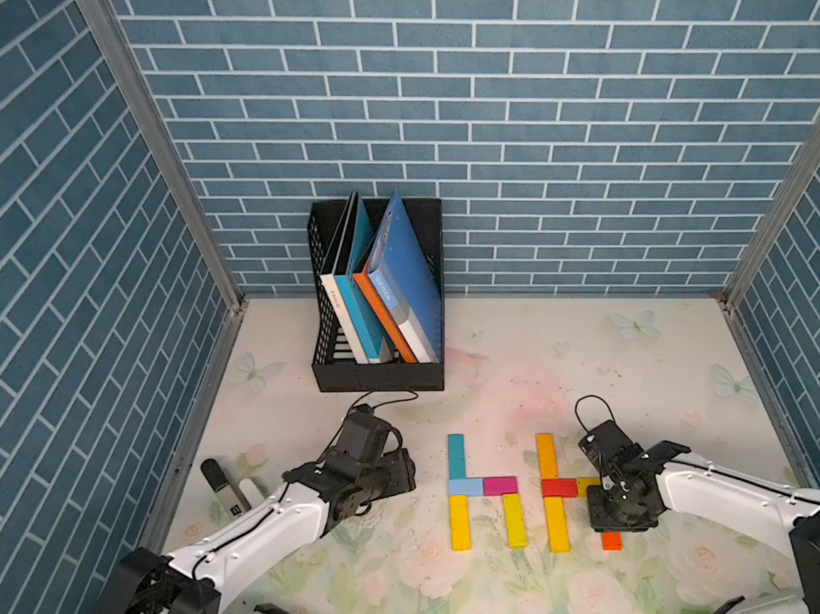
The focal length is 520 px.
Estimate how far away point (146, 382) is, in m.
0.929
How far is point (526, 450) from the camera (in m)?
0.986
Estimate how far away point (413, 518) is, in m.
0.903
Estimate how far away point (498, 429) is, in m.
1.016
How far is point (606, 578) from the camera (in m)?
0.844
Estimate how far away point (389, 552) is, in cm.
86.2
